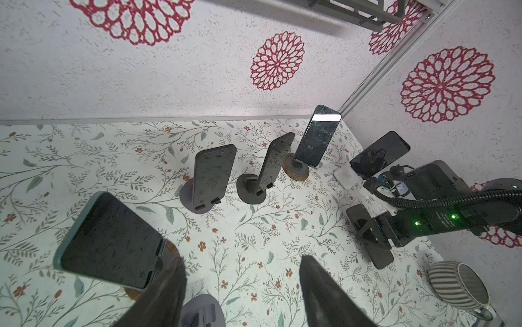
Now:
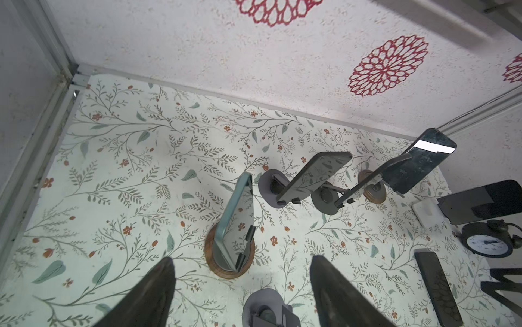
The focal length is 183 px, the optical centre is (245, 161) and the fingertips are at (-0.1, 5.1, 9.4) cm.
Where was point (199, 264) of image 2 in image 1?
[117, 297]
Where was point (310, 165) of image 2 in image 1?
[197, 166]
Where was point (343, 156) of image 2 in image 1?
[223, 150]
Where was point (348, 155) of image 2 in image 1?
[230, 147]
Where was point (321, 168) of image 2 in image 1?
[208, 166]
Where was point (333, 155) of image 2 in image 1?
[212, 151]
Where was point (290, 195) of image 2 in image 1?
[202, 198]
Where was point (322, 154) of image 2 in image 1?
[201, 153]
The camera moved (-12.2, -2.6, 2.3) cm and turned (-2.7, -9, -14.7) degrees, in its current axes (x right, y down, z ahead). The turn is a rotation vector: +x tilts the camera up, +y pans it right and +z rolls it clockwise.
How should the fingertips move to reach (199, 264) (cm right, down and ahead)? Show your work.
Same point in image 1: (117, 297)
Lens distortion: small
Without the rotation = (117, 297) rotated by (2.7, 9, 14.7) degrees = (134, 243)
Parallax in x = 134 − 199 = -65 px
Pixels from centre = 134 − 245 = -111 px
Depth = (focal length × move right − pixels from centre × move ahead) ÷ parallax = (183 × (-12.2) − (-111) × 2.3) ÷ (-65) = (-2232.6 − (-255.3)) ÷ (-65) = -1977.3 ÷ (-65) = 30.4 cm
Right of the camera ≈ -7.6 cm
Down from the camera ≈ 15.9 cm
From the fingertips = (right, down, depth) − fingertips = (-7.6, 15.9, 30.4) − (-0.1, 5.1, 9.4) = (-7.5, 10.8, 21.0) cm
Between the fingers? no
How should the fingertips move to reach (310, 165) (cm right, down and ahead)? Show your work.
Same point in image 1: (197, 166)
Lens distortion: small
Without the rotation = (197, 166) rotated by (2.7, 9, 14.7) degrees = (228, 149)
Parallax in x = 228 − 310 = -82 px
Pixels from centre = 228 − 245 = -17 px
Depth = (focal length × move right − pixels from centre × move ahead) ÷ parallax = (183 × (-12.2) − (-17) × 2.3) ÷ (-82) = (-2232.6 − (-39.1)) ÷ (-82) = -2193.5 ÷ (-82) = 26.8 cm
Right of the camera = (x − centre x) × depth ÷ focal length = (310 − 245) × 26.8 ÷ 183 = 9.5 cm
Down from the camera = (y − centre y) × depth ÷ focal length = (165 − 161) × 26.8 ÷ 183 = 0.6 cm
From the fingertips = (right, down, depth) − fingertips = (9.5, 0.6, 26.8) − (-0.1, 5.1, 9.4) = (9.6, -4.5, 17.4) cm
Between the fingers? no
